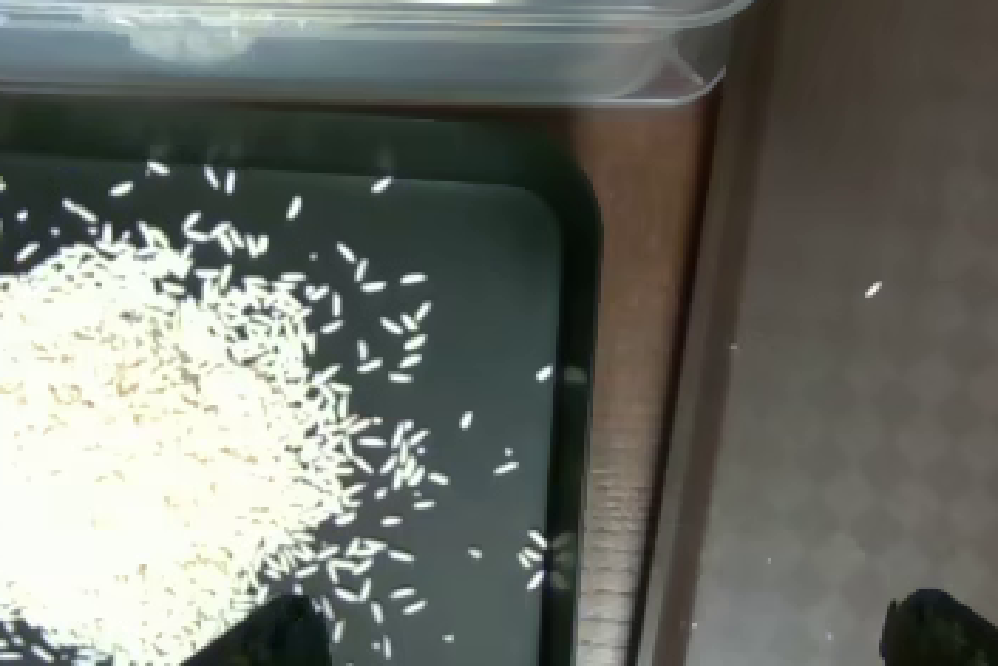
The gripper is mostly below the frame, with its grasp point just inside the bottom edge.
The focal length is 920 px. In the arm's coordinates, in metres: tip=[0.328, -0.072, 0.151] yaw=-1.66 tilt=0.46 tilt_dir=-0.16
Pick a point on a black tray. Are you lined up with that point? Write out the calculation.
Black tray: pixel (483, 219)
Going straight down, the gripper lands at: (576, 441)
Gap right in the picture ≈ -0.025 m
Gap up in the picture ≈ 0.060 m
Picture right, in the arm's axes = (cos(yaw), sin(yaw)) = (cos(-1.66), sin(-1.66)) = (-0.089, -0.996)
Picture up, in the arm's axes = (-sin(yaw), cos(yaw)) = (0.996, -0.089)
Move = gap right × picture right + gap up × picture up = -0.025 × (-0.089, -0.996) + 0.060 × (0.996, -0.089) = (0.062, 0.020) m
Goal = tip + move = (0.328, -0.072) + (0.062, 0.020) = (0.390, -0.052) m
Length of the move = √(0.062² + 0.020²) = 0.065 m
Lined up (within 0.02 m)? 0.065 ≥ 0.02, so no
